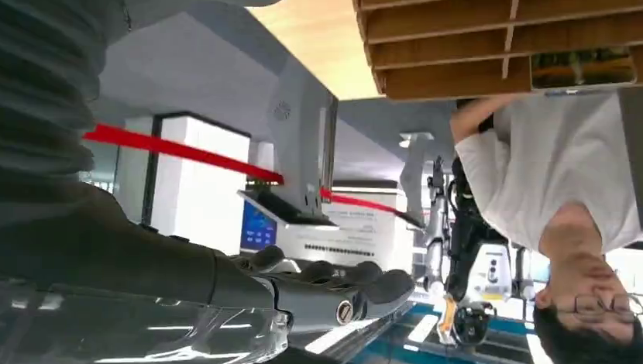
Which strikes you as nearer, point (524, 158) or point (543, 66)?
point (543, 66)

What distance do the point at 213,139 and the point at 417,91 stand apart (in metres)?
3.49

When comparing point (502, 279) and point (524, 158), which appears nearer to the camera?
point (524, 158)

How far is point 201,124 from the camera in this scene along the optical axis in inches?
135.02

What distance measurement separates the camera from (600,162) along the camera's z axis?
0.85 m

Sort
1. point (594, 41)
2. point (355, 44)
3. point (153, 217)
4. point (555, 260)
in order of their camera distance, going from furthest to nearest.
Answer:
point (153, 217), point (555, 260), point (355, 44), point (594, 41)

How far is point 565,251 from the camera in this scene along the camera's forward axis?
79.3 centimetres

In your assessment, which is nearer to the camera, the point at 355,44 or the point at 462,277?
the point at 355,44

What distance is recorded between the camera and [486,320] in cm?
193.4

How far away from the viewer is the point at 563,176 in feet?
2.83

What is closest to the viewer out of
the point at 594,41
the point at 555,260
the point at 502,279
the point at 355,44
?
the point at 594,41

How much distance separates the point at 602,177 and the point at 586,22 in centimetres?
83.1

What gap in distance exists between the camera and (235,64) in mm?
2293

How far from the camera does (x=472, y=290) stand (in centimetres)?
187.2

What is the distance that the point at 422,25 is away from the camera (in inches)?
9.31

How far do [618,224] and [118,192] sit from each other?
3.88 metres

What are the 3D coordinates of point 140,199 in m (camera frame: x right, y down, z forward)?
(-1.812, 0.175, 3.339)

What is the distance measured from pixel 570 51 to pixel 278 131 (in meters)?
1.41

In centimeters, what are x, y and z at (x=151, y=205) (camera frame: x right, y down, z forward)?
(-167.9, 23.4, 329.4)

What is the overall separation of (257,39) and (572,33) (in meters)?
1.99

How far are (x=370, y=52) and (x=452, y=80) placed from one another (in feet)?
0.23

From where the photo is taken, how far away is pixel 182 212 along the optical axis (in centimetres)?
321.5

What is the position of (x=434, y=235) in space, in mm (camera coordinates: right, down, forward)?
(662, 312, 1967)
